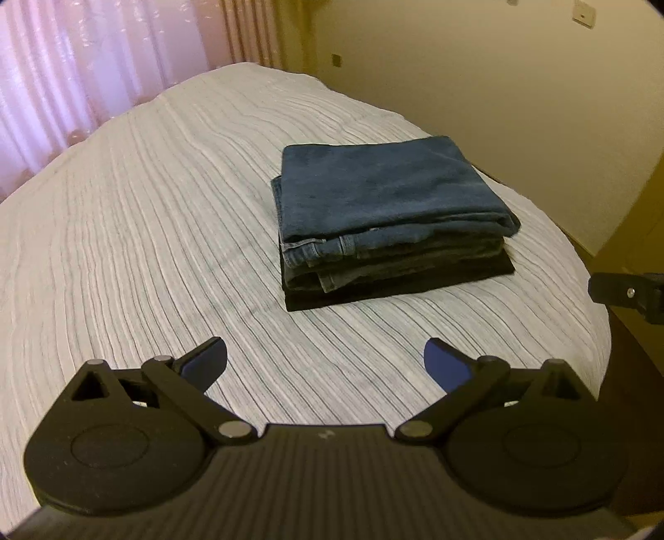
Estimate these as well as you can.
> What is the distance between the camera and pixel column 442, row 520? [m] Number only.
0.037
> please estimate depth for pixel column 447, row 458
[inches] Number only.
2.0
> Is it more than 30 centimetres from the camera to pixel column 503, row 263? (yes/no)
Yes.
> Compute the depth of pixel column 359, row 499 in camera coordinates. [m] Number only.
0.043
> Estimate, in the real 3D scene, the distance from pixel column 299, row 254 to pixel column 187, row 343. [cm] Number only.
19.4
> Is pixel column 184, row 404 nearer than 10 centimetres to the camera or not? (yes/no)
Yes.
